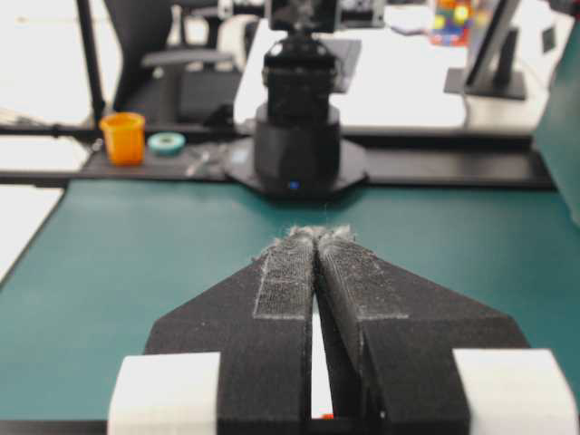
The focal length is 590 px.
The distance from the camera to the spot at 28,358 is 20.7 inches.
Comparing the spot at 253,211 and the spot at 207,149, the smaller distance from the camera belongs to the spot at 253,211.
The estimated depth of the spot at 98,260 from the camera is 25.8 inches.
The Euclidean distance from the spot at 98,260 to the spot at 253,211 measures 8.0 inches.
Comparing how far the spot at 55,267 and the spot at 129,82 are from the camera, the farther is the spot at 129,82.
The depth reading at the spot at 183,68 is 53.6 inches.
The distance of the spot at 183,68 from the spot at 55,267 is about 32.6 inches.
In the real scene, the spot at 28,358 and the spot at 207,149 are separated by 17.4 inches, point to point.
